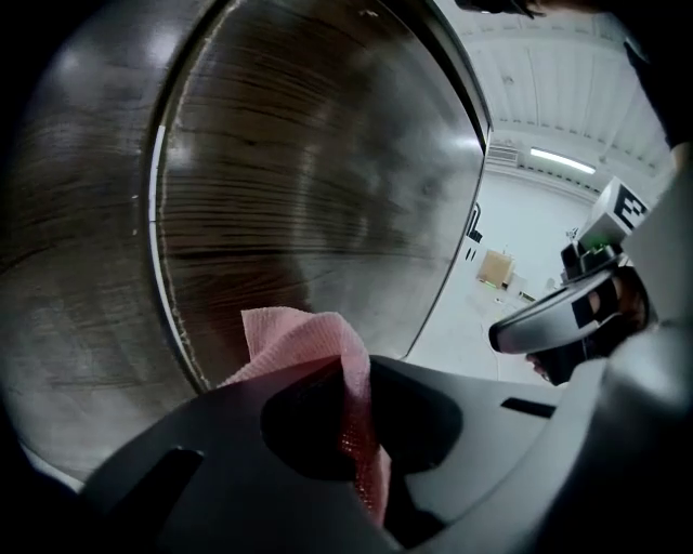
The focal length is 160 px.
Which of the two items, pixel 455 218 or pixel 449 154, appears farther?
pixel 455 218

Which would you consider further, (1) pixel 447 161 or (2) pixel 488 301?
(2) pixel 488 301

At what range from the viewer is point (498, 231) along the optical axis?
279.0 centimetres

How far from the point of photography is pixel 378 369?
0.083 metres

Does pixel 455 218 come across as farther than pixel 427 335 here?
No

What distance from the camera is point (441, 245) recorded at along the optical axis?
0.217 metres

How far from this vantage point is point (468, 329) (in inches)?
39.21

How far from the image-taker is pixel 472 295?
1711 mm

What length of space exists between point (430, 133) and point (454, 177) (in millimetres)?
81

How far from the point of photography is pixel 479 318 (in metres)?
1.185

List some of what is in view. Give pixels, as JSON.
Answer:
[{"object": "dark wood-grain cabinet door", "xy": [315, 185]}, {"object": "pink cloth", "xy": [309, 339]}]

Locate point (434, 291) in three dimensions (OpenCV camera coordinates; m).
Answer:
(0.158, 0.029, 0.282)

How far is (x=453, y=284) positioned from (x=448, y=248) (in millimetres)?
1080

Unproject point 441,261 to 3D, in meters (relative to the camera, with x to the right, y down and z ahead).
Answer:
(0.148, -0.024, 0.242)

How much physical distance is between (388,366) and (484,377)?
96.4cm

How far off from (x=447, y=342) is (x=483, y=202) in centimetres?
392.4

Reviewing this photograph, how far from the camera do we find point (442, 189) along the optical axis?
16.1cm

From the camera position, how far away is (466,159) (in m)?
0.168
